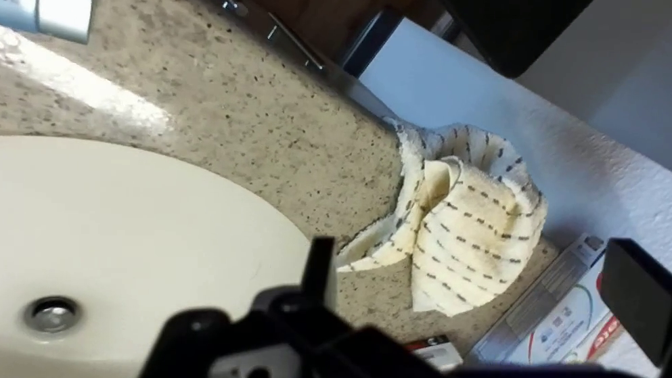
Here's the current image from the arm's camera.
1. Looking at this photo, is the crumpled towel near 472,239 or the worktop near 241,109 farther from where the picture was taken? Reply in plain English.
The crumpled towel lies farther out.
2. Which would the camera see as farther away: the spot at 242,19 or the spot at 205,330? Reply in plain English.
That would be the spot at 242,19.
3. please estimate depth for the spot at 21,130
(Unit: mm) Reply in plain English.
That's 320 mm.
4. How much farther away does the spot at 372,80 sit than the spot at 187,132? (Unit: mm) Reply in plain English.
Just about 863 mm.
5. is the camera less than 410 mm away from the spot at 636,226
No
6. Can you measure the crumpled towel near 472,239 to the worktop near 241,109? (Unit: mm) Reply in plain English.
It's about 222 mm.
